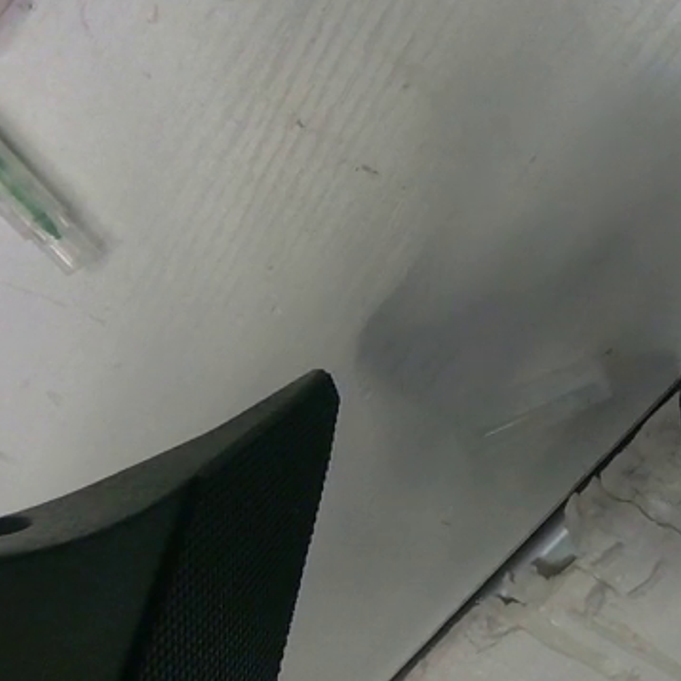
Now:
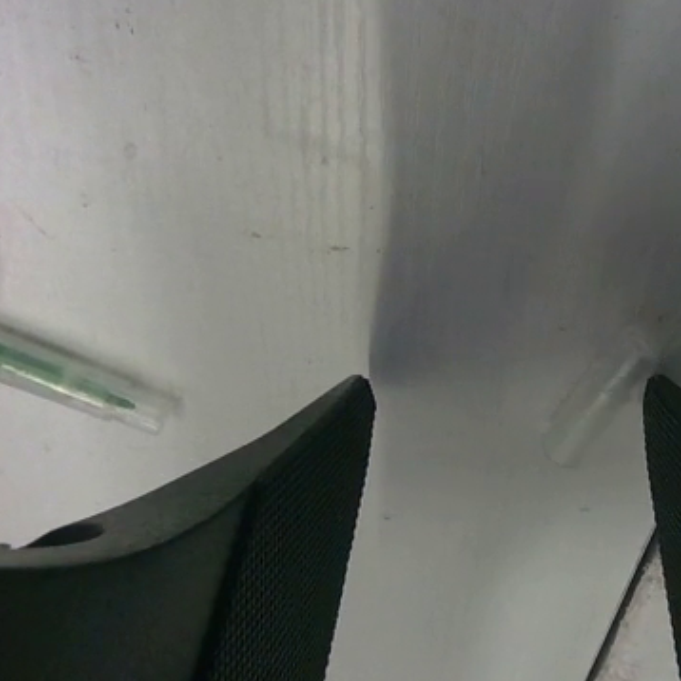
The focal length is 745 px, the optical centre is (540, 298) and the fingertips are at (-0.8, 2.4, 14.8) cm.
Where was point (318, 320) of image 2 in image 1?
[306, 230]
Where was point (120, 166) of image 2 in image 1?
[212, 2]
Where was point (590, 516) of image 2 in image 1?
[448, 530]
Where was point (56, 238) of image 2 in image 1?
[94, 37]
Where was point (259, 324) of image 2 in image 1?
[246, 209]
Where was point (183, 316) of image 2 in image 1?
[173, 168]
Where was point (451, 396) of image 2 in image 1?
[390, 357]
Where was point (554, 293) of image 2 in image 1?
[535, 293]
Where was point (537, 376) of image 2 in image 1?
[479, 368]
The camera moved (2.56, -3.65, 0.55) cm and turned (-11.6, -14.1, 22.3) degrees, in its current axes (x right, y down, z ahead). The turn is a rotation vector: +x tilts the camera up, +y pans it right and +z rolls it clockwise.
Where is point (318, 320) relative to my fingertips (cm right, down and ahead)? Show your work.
Same point in image 1: (306, 230)
Lens distortion: small
With the camera's turn undone = (306, 230) rotated by (11.6, 14.1, -22.3) degrees = (452, 142)
Disparity in y = 142 - 320 = -178 px
Pixels from centre = 142 - 298 = -156 px
Depth = (focal length * move down - pixels from centre * move ahead) / disparity = (745 * (-3.65) - (-156) * 0.55) / (-178) = (-2719.25 - (-85.8)) / (-178) = -2633.45 / (-178) = 14.8 cm
Right of the camera = (x - centre x) * depth / focal length = (318 - 540) * 14.8 / 745 = -4.4 cm
Down from the camera = (y - centre y) * depth / focal length = (320 - 298) * 14.8 / 745 = 0.4 cm
Offset = (right, down, depth) - fingertips = (-4.4, 0.4, 14.8) - (-0.8, 2.4, 14.8) = (-3.6, -2.0, 0.0) cm
Between the fingers? no
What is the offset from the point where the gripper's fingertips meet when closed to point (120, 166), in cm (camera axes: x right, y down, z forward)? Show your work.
Same point in image 1: (212, 2)
Lens distortion: small
With the camera's turn undone = (212, 2) rotated by (11.6, 14.1, -22.3) degrees = (279, -31)
Disparity in y = -31 - 166 = -197 px
Pixels from centre = -31 - 298 = -329 px
Depth = (focal length * move down - pixels from centre * move ahead) / disparity = (745 * (-3.65) - (-329) * 0.55) / (-197) = (-2719.25 - (-180.95)) / (-197) = -2538.3 / (-197) = 12.9 cm
Right of the camera = (x - centre x) * depth / focal length = (120 - 540) * 12.9 / 745 = -7.3 cm
Down from the camera = (y - centre y) * depth / focal length = (166 - 298) * 12.9 / 745 = -2.3 cm
Offset = (right, down, depth) - fingertips = (-7.3, -2.3, 12.9) - (-0.8, 2.4, 14.8) = (-6.5, -4.7, -1.9) cm
Between the fingers? no
